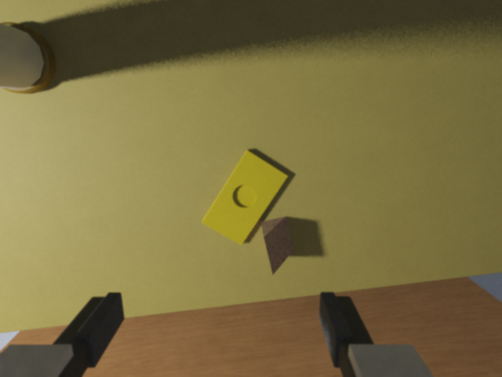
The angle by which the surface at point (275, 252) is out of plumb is 34°.
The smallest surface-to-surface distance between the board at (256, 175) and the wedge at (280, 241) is 0.3 inches.
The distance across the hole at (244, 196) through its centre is 1.5 inches.
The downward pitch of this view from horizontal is 76°.
